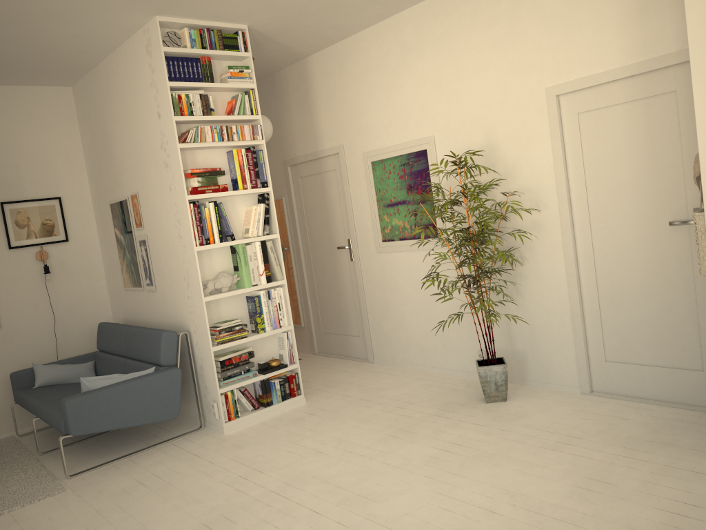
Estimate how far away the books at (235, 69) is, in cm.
458.2
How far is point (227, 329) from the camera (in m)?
4.449
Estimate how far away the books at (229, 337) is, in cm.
446.8
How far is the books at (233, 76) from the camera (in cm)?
457.4
